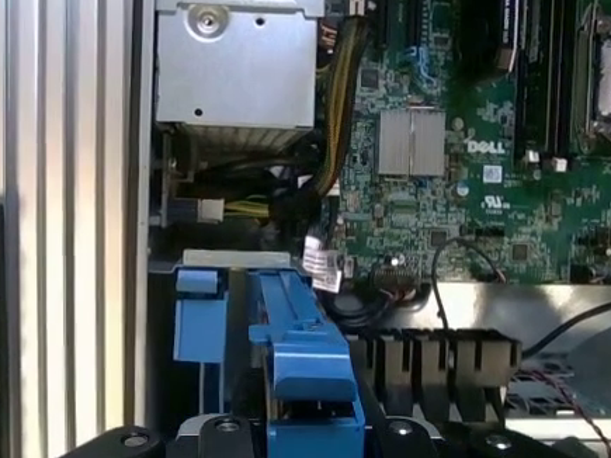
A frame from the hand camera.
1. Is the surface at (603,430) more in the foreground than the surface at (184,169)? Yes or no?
No
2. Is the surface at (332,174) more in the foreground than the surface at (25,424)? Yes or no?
Yes
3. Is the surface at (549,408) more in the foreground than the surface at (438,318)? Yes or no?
Yes
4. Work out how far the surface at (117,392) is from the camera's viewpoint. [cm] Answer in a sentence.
From where the picture was taken, the surface at (117,392) is about 38.5 cm away.
